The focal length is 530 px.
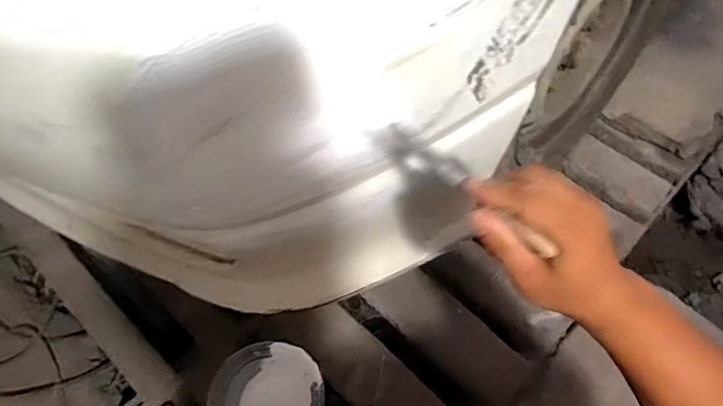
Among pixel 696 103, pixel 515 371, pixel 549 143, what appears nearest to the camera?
pixel 515 371

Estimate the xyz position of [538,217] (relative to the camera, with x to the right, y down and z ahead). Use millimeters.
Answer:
(111, 9, 318)

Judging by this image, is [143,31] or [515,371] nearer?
[143,31]

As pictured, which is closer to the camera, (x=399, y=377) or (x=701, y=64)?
(x=399, y=377)

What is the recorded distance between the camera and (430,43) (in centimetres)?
38.3

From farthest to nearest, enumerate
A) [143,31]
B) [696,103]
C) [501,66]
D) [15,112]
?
[696,103], [501,66], [15,112], [143,31]

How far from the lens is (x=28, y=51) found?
1.063 feet

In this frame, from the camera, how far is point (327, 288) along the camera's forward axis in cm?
65.0

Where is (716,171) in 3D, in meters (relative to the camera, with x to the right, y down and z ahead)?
(0.820, -0.073, 1.149)

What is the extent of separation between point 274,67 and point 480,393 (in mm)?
711

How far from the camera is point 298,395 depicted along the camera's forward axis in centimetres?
45.0

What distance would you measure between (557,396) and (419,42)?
25.90 inches

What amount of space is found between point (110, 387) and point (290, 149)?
80.5 cm

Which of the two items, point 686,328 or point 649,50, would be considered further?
point 649,50

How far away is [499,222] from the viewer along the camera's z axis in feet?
1.10

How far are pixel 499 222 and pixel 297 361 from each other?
230 mm

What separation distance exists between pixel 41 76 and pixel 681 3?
1497mm

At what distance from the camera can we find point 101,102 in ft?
1.10

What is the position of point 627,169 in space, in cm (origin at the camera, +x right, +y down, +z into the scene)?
(59.0, -7.4, 112.0)

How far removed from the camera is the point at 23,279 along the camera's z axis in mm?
1169

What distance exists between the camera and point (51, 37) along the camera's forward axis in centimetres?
31.6

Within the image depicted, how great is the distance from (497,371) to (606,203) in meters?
0.47

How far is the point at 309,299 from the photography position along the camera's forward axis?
64.3 cm
